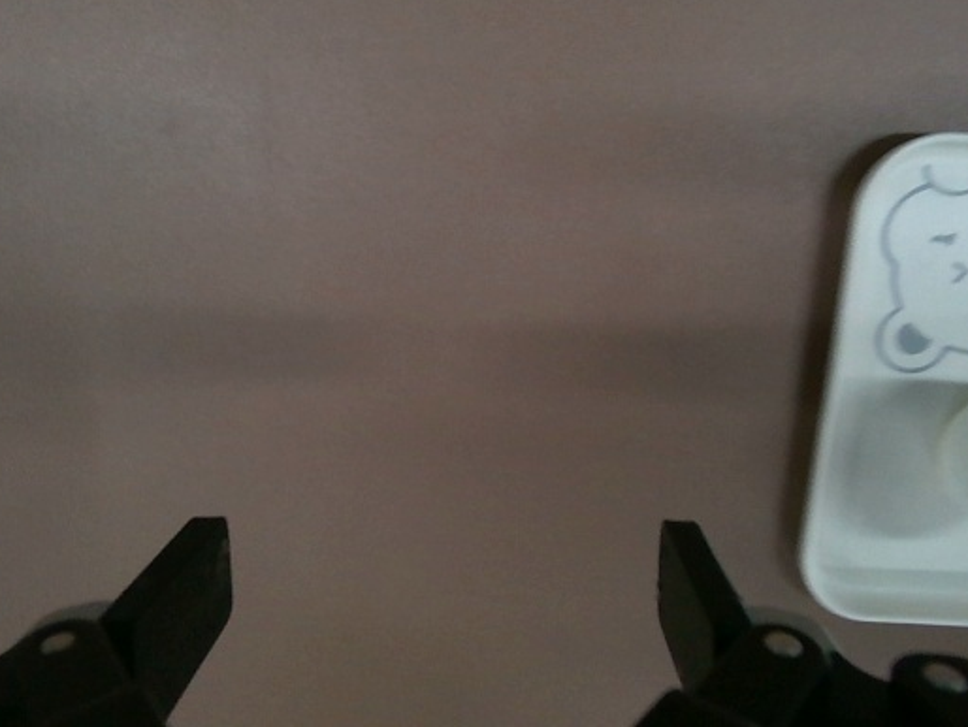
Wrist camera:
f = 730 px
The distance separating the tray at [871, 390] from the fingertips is 24 cm.
